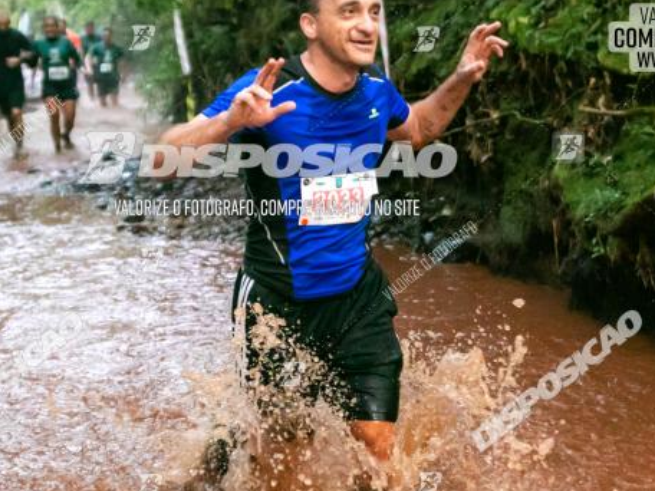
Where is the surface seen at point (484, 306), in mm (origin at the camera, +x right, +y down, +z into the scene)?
(1154, 444, 7118)

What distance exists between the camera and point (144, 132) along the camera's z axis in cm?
1735

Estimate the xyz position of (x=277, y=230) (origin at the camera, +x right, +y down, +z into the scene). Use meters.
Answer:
(-0.20, -0.06, 3.86)

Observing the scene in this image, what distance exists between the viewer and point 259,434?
4207 mm

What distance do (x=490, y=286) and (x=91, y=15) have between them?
20.2 m

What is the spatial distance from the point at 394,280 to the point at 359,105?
4113 mm

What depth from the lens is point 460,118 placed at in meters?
8.23

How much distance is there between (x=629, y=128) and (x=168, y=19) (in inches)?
442

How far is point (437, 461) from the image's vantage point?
4.65 m

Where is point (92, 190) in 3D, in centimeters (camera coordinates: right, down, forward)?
(-296, -70, 1187)

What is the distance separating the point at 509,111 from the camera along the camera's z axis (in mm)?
7717

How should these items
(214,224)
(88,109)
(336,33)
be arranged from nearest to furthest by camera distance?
1. (336,33)
2. (214,224)
3. (88,109)

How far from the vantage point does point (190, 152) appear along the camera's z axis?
15.0 feet

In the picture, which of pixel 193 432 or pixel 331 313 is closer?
pixel 331 313

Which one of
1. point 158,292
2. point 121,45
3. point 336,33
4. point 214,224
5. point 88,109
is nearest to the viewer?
point 336,33

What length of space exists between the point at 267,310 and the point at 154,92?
47.7 feet

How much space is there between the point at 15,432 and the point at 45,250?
4303mm

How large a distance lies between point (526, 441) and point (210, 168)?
24.3 feet

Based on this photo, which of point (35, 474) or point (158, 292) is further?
point (158, 292)

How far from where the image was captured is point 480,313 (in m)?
6.98

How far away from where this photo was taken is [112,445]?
5.02 m

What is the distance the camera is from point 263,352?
3930mm

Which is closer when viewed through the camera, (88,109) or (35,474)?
(35,474)
